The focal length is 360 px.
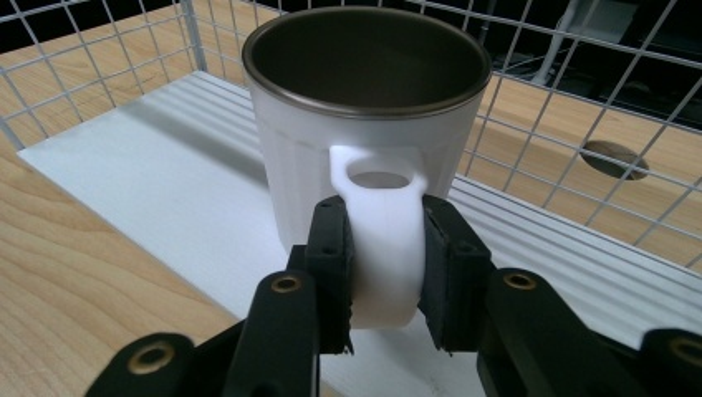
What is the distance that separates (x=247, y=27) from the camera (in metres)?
0.446

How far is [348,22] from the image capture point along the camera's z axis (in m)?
0.170

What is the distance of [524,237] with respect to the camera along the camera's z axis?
0.204 m

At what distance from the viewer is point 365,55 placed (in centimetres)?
17.9

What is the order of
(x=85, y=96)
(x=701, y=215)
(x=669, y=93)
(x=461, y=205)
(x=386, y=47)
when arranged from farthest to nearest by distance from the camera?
1. (x=669, y=93)
2. (x=85, y=96)
3. (x=701, y=215)
4. (x=461, y=205)
5. (x=386, y=47)

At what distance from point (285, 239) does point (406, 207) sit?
0.350 feet

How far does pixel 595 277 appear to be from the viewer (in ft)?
0.613

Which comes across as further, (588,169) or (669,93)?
(669,93)

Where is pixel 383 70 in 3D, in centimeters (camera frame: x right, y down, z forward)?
(1.7, -6.5, 18.2)

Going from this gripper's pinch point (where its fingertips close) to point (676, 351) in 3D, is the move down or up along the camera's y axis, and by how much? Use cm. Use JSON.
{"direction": "down", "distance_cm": 1.7}

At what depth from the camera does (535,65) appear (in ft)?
6.054

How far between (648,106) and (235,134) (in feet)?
6.404

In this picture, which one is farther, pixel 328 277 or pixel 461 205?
pixel 461 205

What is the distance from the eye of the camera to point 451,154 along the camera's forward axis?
12.2 cm

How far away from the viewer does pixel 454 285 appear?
71mm

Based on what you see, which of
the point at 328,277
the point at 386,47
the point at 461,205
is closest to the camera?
the point at 328,277

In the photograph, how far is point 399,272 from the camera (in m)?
0.082

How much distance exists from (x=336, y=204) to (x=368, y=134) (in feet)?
0.068

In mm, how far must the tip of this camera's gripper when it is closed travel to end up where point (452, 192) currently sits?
128

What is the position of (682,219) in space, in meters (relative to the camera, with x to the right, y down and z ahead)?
(0.223, 0.014, 0.240)

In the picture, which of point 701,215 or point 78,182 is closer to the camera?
point 78,182

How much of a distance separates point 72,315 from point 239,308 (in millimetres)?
87

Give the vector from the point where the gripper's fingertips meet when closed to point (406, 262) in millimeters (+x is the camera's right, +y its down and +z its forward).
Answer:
(4, 8, -30)

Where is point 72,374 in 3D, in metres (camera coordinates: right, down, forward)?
(-0.123, 0.078, 0.158)

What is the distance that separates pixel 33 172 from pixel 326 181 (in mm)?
248

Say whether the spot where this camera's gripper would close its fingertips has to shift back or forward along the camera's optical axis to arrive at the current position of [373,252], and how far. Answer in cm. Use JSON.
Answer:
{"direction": "back", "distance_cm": 3.0}

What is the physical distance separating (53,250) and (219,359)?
0.661ft
